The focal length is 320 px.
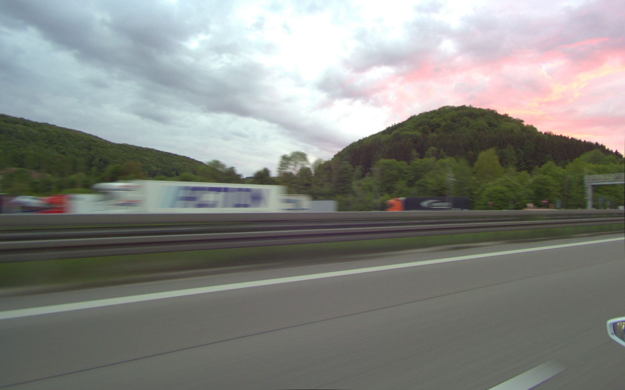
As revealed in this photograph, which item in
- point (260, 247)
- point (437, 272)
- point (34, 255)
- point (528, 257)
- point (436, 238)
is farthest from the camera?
point (436, 238)

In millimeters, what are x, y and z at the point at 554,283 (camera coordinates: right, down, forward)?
(4387, 1511, 5864)

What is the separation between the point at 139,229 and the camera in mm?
8328

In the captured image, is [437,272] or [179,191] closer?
[437,272]

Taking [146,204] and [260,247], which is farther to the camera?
[146,204]

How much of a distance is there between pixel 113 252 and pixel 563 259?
1031 centimetres

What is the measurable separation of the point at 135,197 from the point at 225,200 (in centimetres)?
771

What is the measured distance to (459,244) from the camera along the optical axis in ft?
35.6

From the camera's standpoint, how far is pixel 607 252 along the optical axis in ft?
31.7

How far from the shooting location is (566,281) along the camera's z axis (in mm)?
5996

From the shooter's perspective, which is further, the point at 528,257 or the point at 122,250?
the point at 528,257

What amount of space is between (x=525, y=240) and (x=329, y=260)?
28.8ft

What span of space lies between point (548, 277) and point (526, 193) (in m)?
85.5

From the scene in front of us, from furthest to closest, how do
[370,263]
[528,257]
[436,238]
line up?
[436,238] → [528,257] → [370,263]

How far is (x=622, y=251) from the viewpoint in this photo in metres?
9.87

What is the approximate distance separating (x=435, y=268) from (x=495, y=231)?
8115 millimetres

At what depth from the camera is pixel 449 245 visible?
10738mm

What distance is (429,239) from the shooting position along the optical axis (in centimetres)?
1125

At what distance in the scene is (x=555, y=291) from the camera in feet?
17.5

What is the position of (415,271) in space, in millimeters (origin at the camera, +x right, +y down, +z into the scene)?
(2088, 1476, 6654)

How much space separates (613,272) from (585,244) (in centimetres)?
547

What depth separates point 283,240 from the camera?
7.29 metres

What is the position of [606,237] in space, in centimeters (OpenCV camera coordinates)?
(1254, 164, 1380)
